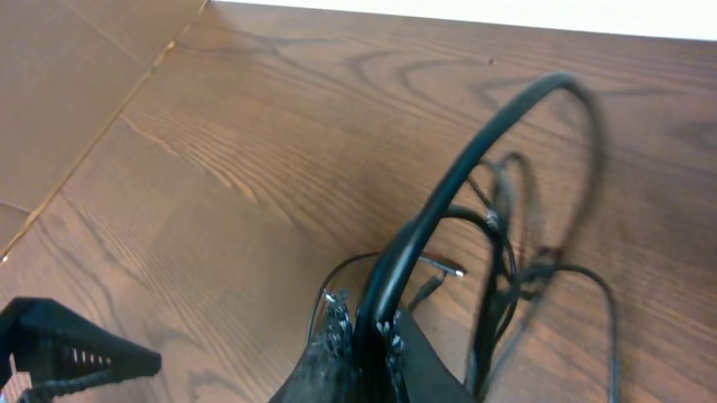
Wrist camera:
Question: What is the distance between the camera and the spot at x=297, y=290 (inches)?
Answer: It's about 16.3 in away.

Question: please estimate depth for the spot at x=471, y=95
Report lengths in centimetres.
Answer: Around 42.9 cm.

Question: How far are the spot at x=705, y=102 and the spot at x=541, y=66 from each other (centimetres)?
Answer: I get 14.7 cm.

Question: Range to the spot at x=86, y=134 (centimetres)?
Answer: Roughly 75.1 cm from the viewpoint.

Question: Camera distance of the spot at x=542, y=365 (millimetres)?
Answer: Looks like 293 mm.

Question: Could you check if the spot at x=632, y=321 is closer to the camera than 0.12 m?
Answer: No.

